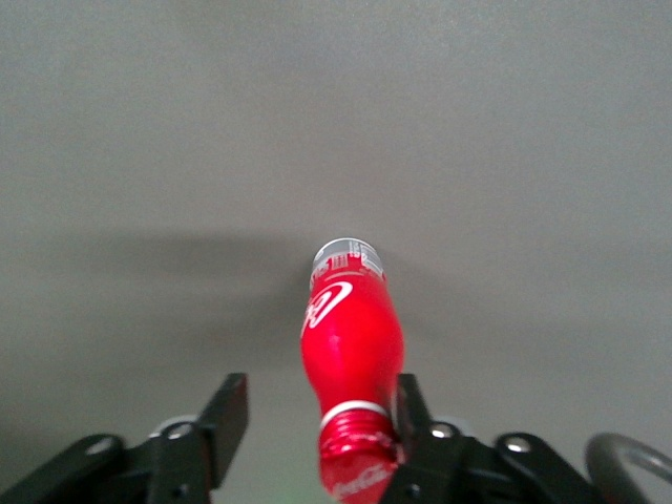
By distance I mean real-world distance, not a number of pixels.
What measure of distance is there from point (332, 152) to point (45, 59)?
0.613 ft

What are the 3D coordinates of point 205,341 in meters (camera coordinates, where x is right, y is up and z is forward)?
(-0.105, -0.069, 0.314)

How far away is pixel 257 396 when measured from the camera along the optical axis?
0.332 metres

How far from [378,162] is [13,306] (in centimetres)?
28.9

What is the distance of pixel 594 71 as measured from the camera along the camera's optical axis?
268mm

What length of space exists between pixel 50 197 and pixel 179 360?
14.9cm

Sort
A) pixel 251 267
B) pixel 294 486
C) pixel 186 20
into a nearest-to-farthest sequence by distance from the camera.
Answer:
pixel 186 20
pixel 251 267
pixel 294 486

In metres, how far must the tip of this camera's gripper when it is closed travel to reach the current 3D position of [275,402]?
0.198

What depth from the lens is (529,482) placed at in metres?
0.085

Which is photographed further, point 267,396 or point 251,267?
point 267,396

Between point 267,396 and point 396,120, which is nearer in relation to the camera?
point 396,120

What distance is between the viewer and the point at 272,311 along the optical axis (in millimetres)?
309

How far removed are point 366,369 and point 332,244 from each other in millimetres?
139

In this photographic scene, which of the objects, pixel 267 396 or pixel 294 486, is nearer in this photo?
pixel 267 396

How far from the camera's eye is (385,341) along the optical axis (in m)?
0.169

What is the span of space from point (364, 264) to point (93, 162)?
194 mm

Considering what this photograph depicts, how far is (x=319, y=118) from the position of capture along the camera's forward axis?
0.880ft

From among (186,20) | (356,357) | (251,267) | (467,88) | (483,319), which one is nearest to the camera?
(356,357)

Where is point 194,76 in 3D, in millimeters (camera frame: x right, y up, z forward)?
(-93, 113, 256)

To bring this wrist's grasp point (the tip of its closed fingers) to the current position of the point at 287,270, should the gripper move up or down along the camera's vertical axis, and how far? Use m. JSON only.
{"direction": "up", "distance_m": 0.040}

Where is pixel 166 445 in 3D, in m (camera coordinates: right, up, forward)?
(-0.044, -0.048, 0.101)

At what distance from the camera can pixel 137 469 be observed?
94 millimetres

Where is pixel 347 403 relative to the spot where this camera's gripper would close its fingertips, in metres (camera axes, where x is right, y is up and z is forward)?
(0.012, 0.001, -0.014)

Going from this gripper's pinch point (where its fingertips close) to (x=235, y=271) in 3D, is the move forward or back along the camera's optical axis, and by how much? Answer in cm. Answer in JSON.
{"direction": "forward", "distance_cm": 14.3}

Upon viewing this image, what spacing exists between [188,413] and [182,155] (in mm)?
210

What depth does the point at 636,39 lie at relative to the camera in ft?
0.861

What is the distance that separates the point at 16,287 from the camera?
0.964 ft
